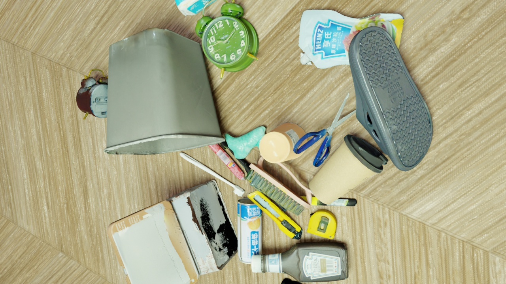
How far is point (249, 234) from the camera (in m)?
0.769
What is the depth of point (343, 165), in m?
0.653
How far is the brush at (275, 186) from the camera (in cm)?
73.9
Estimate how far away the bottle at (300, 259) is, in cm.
74.8
